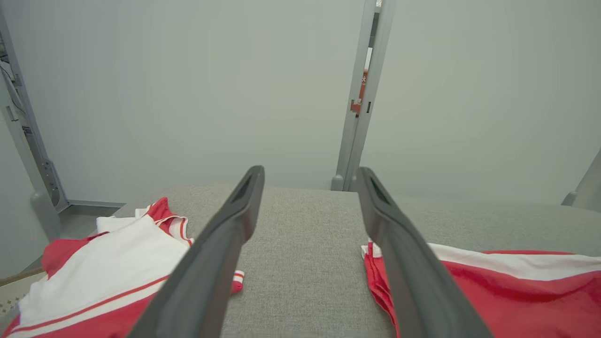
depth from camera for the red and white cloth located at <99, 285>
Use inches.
Around 7.7 inches.
